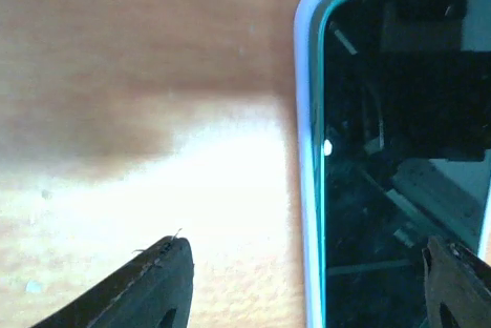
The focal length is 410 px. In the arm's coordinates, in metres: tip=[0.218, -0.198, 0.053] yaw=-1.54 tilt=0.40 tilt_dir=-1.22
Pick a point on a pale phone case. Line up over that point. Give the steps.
Pale phone case: at (308, 182)
Going straight down, the gripper lands at: (257, 174)
Error right in the image ≈ 0.014 m
Error up in the image ≈ -0.001 m
Image right, in the arm's axes = (cos(yaw), sin(yaw)) = (cos(-1.54), sin(-1.54)) = (0.031, -1.000)
Image up, in the arm's axes = (-sin(yaw), cos(yaw)) = (1.000, 0.031)
Move = error right × image right + error up × image up = 0.014 × (0.031, -1.000) + (-0.001) × (1.000, 0.031) = (-0.001, -0.014) m
Target = tip + move = (0.218, -0.198) + (-0.001, -0.014) = (0.217, -0.212) m
Distance to move = √((-0.001)² + (-0.014)²) = 0.014 m
Lined up already (within 0.02 m)? 0.014 < 0.02, so yes
